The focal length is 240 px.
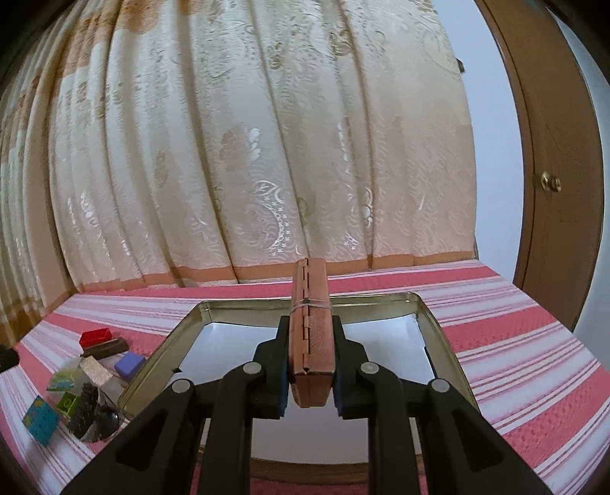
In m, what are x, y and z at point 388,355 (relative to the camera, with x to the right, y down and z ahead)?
(0.088, 0.101, 0.232)

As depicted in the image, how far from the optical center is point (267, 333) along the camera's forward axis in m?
0.291

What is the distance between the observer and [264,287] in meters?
0.441

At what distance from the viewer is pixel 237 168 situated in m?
0.381

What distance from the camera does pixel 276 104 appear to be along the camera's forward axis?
1.143 ft

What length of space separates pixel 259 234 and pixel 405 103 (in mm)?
364

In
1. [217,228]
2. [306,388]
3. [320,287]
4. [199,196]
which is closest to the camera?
[306,388]

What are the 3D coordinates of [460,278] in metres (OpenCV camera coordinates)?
(0.289, 0.029, 0.377)

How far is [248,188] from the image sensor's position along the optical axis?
394mm

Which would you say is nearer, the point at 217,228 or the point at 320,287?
the point at 320,287

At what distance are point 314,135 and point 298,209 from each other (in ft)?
0.447

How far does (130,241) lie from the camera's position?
16.44 inches

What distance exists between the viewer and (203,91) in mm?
339

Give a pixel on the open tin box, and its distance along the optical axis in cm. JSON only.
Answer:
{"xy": [434, 323], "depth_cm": 20.6}

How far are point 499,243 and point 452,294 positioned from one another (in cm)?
34.6

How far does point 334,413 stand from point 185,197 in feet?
1.386

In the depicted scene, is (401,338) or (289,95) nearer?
(401,338)

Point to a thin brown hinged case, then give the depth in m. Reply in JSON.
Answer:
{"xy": [310, 335], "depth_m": 0.090}

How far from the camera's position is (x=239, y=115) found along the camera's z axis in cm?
33.7
